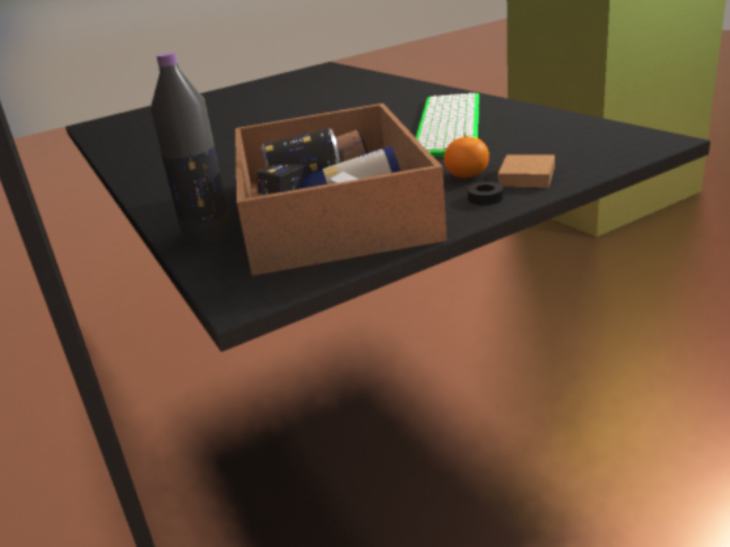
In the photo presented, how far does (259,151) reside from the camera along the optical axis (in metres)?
1.26

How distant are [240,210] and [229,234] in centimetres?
19.8

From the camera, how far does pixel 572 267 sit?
2.18 m

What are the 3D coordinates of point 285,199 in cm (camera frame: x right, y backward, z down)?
(-11.3, -90.2, -10.6)

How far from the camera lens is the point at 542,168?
1.13 meters

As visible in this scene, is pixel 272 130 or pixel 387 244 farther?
pixel 272 130

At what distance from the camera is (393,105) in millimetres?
1698

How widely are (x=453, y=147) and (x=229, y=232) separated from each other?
0.43 meters

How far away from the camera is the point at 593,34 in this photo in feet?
6.70

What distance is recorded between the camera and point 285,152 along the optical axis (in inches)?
40.39

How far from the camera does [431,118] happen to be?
1493 millimetres

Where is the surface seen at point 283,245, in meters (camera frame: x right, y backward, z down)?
(-0.121, -0.935, -0.042)

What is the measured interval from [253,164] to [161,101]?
1.088 ft

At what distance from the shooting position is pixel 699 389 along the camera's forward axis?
1.64m

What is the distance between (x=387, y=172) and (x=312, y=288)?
24.1 centimetres

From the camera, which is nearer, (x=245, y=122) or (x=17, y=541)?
(x=17, y=541)
